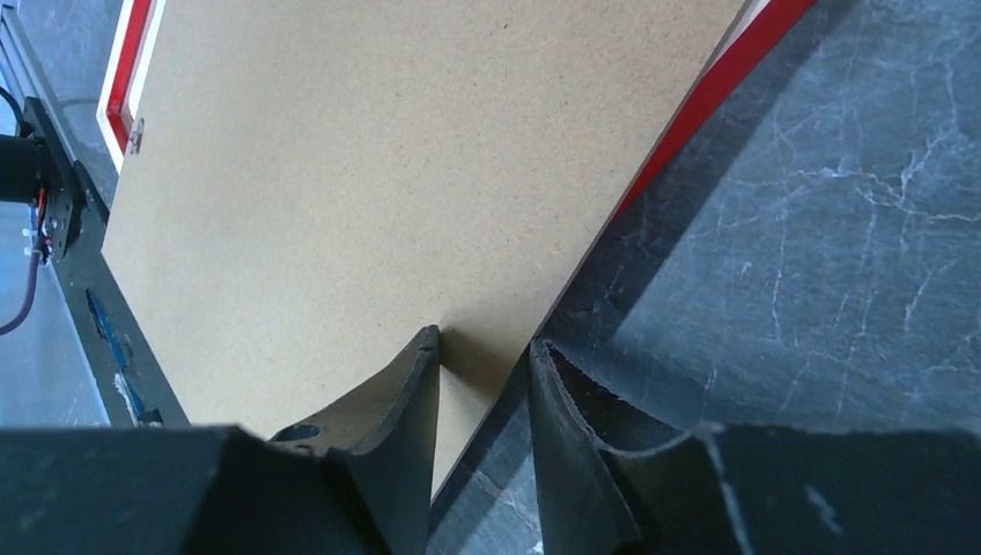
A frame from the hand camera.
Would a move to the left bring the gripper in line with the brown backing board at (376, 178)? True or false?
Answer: true
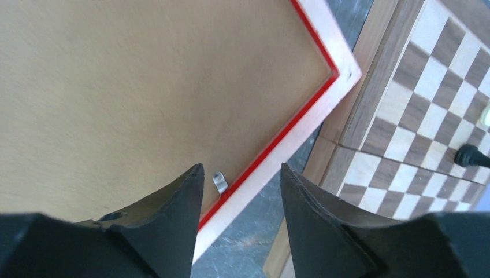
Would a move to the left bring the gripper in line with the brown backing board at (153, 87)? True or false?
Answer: true
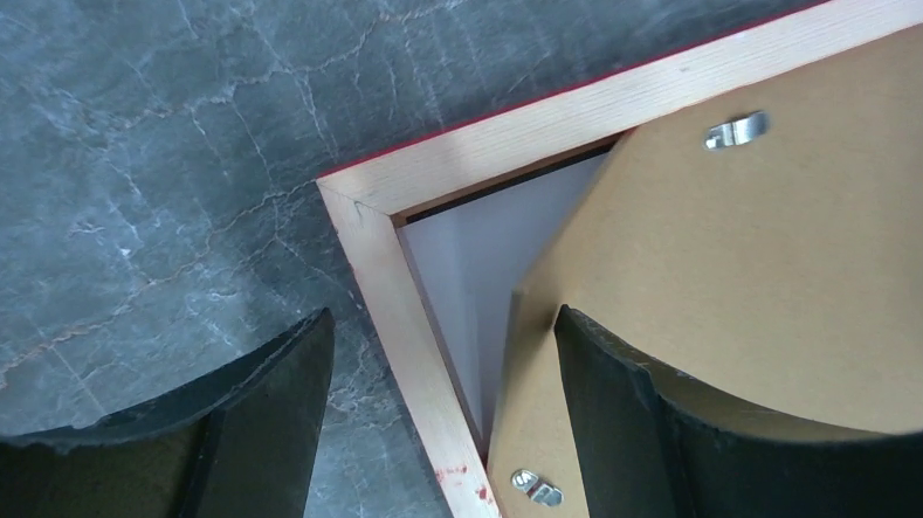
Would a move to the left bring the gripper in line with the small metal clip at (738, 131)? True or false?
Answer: false
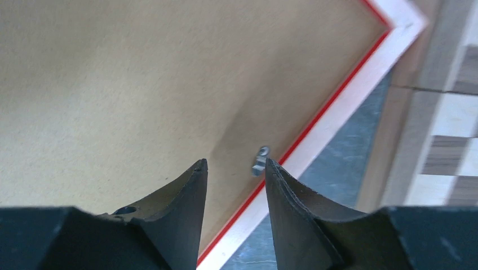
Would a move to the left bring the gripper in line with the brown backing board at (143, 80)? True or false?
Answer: true
